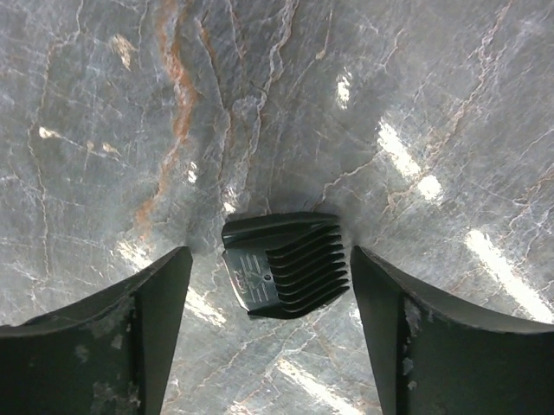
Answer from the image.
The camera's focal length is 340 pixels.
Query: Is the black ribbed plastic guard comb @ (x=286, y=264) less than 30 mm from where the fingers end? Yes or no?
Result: yes
